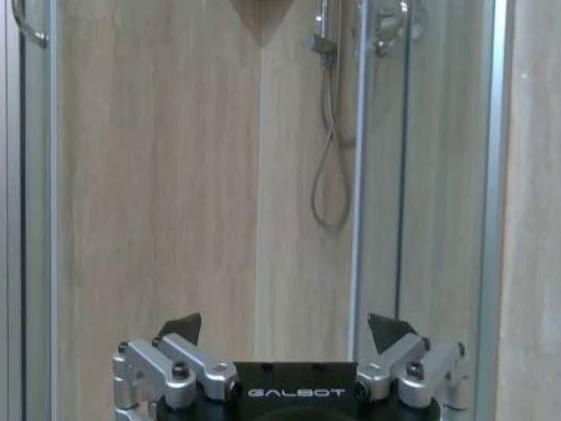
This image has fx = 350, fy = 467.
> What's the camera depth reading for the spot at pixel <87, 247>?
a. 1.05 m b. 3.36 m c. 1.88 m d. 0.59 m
a
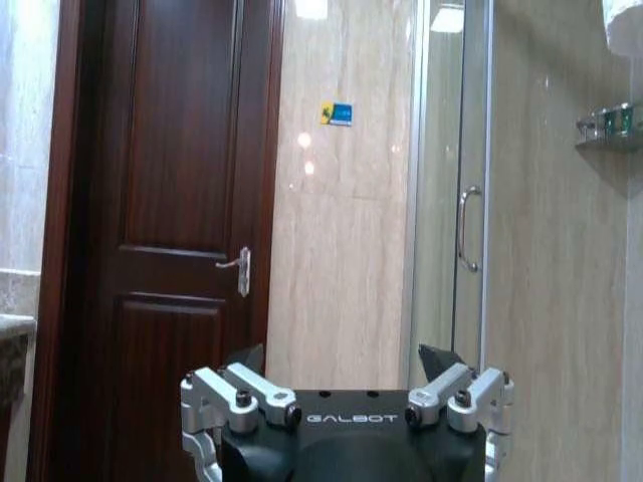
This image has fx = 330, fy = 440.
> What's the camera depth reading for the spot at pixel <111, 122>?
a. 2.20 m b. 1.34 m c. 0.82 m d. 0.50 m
b
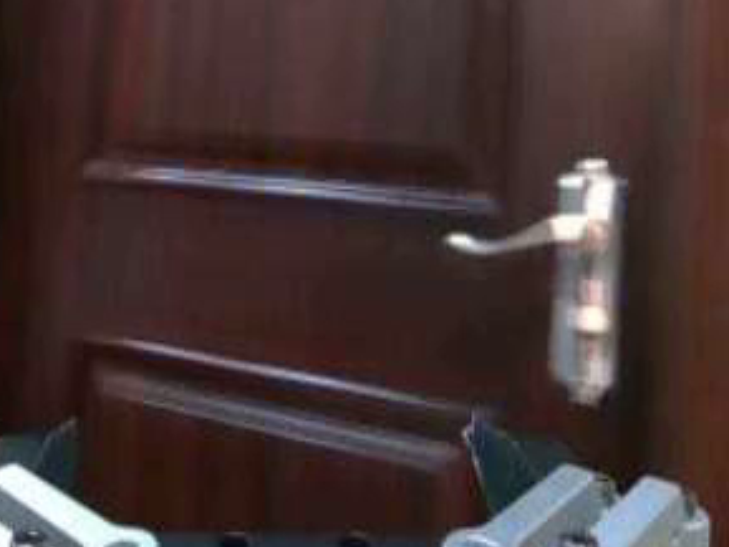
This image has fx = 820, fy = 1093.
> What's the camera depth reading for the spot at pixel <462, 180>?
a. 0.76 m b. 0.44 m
a
